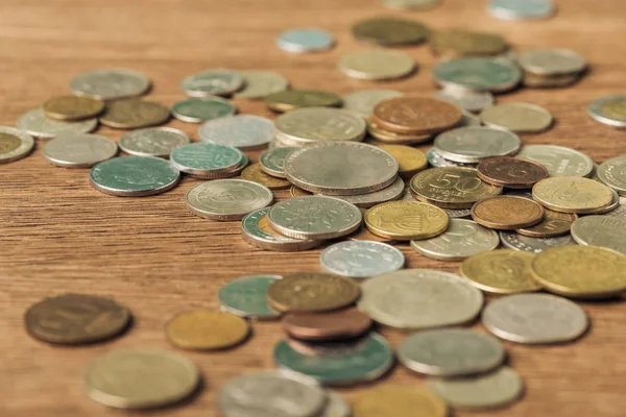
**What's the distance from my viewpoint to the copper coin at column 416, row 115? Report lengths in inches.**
17.5in.

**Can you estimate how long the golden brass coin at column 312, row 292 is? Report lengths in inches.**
0.9in.

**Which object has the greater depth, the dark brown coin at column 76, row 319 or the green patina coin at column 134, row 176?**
The green patina coin.

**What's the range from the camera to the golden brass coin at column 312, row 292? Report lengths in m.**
0.354m.

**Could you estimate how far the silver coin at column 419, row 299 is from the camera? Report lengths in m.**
0.354m.

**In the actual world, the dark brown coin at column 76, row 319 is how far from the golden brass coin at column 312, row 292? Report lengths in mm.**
55mm.

